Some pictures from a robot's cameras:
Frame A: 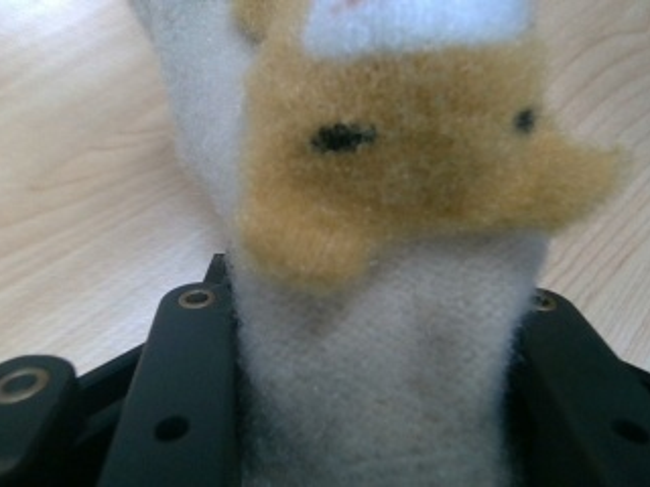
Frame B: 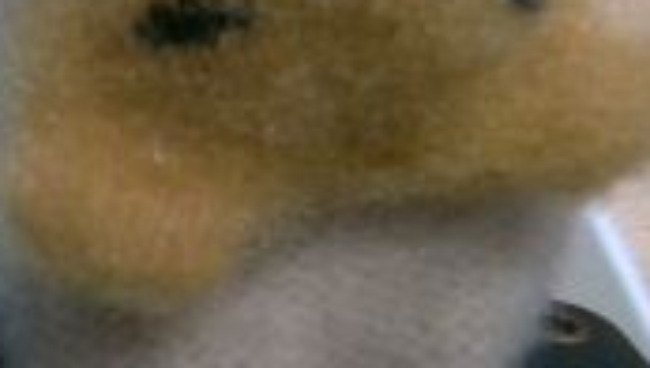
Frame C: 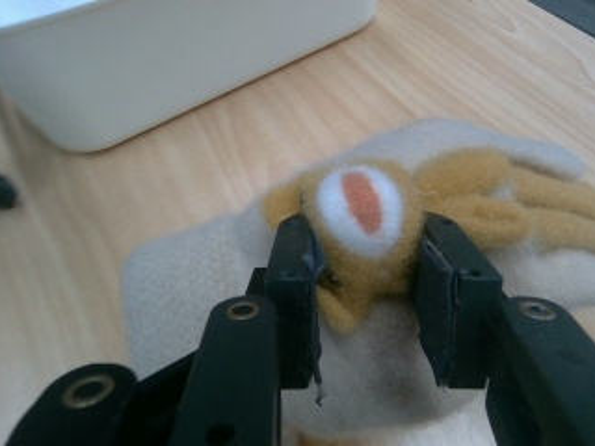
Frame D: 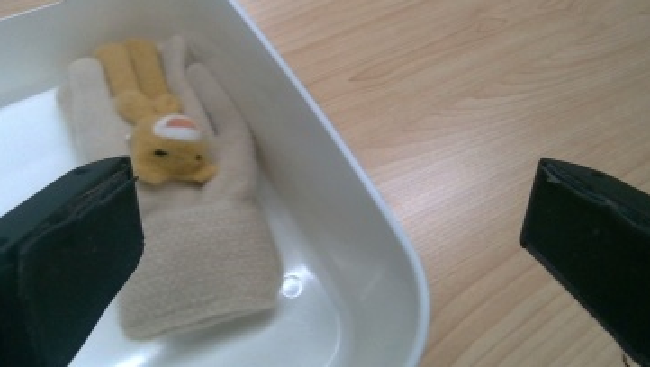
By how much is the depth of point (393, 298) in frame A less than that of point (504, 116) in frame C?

19.8 centimetres

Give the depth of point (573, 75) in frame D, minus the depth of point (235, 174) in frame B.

25.4 centimetres

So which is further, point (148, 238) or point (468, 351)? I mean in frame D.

point (468, 351)

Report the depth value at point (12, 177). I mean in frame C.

27.2 centimetres

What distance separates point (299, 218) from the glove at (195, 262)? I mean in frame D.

6.7 centimetres

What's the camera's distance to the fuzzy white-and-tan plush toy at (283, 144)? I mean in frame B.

6.0 centimetres

